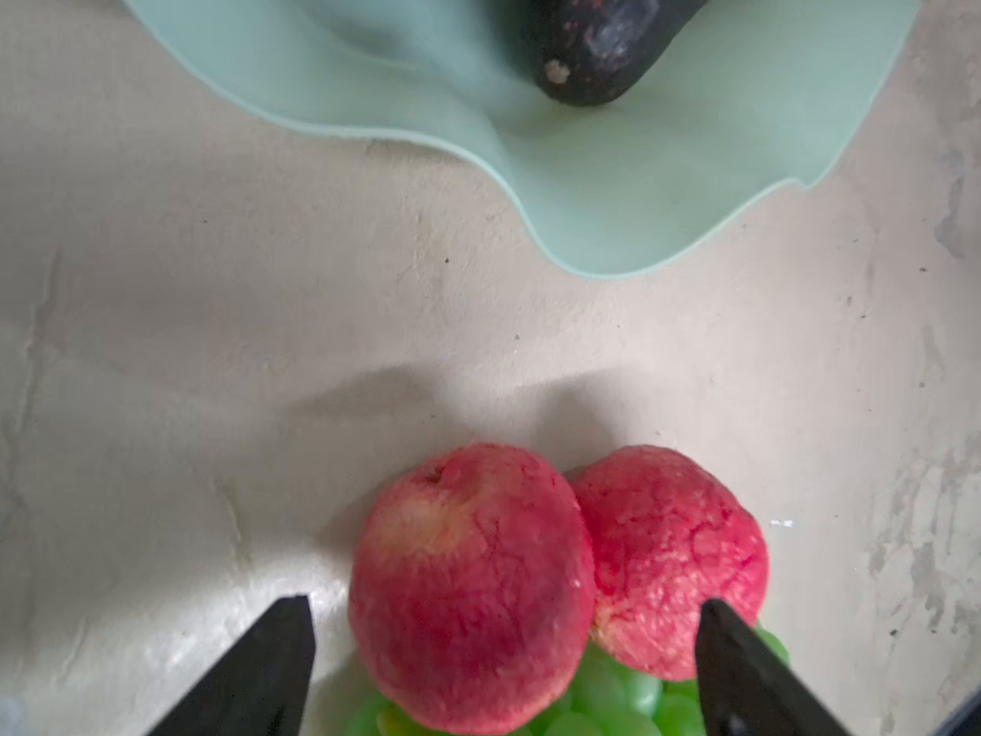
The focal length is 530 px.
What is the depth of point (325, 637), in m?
0.140
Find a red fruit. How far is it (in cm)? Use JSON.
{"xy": [473, 592], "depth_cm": 10.3}
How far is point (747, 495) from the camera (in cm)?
21.5
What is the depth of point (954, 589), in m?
0.295
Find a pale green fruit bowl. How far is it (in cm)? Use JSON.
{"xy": [694, 130], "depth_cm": 14.2}
